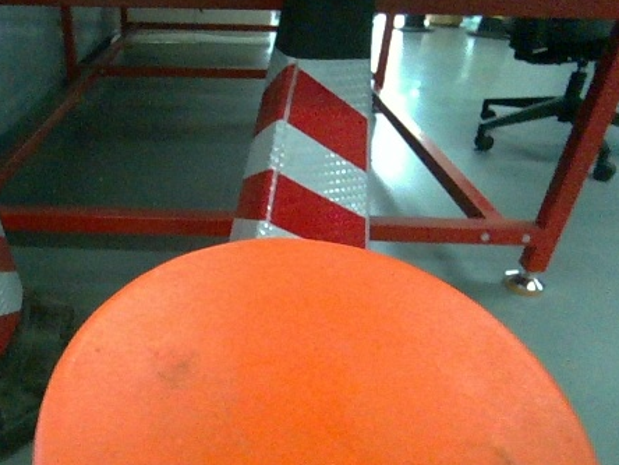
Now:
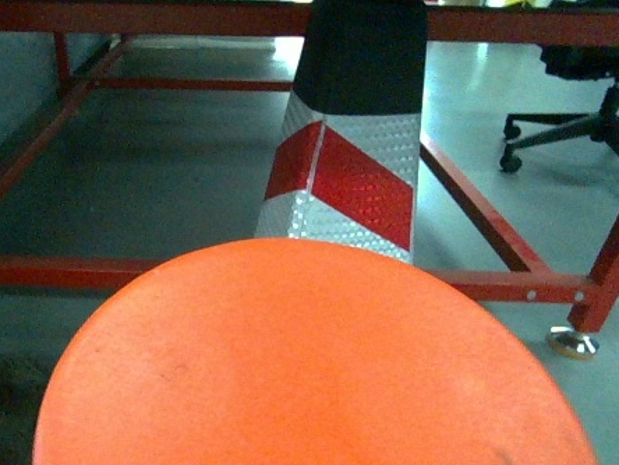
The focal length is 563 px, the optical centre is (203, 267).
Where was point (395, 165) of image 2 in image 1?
[352, 100]
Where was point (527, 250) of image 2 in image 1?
[484, 202]
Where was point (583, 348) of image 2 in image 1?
[532, 286]
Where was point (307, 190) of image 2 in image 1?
[284, 120]
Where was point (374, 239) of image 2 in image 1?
[337, 159]
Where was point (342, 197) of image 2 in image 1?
[311, 125]
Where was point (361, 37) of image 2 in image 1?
out of view
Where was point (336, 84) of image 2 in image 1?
[305, 34]
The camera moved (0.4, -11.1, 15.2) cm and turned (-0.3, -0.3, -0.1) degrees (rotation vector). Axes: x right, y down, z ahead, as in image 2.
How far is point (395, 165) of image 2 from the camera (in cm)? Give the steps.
In image 1: (352, 100)
Lens distortion: small
With the camera's turn undone = (352, 100) rotated by (0.3, 0.3, 0.1) degrees = (356, 97)
Disparity in y = 97 - 165 = -68 px
Pixels from centre = 97 - 267 = -170 px
Depth = (focal length * move down - pixels from centre * move ahead) / disparity = (563 * (-11.1) - (-170) * 15.2) / (-68) = (-6249.3 - (-2584)) / (-68) = -3665.3 / (-68) = 53.9 cm
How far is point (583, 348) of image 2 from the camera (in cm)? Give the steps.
In image 1: (532, 286)
Lens distortion: small
With the camera's turn undone = (532, 286) rotated by (0.3, 0.3, 0.1) degrees = (536, 284)
Disparity in y = 284 - 348 = -64 px
Pixels from centre = 284 - 267 = 17 px
Depth = (focal length * move down - pixels from centre * move ahead) / disparity = (563 * (-11.1) - 17 * 15.2) / (-64) = (-6249.3 - 258.4) / (-64) = -6507.7 / (-64) = 101.7 cm
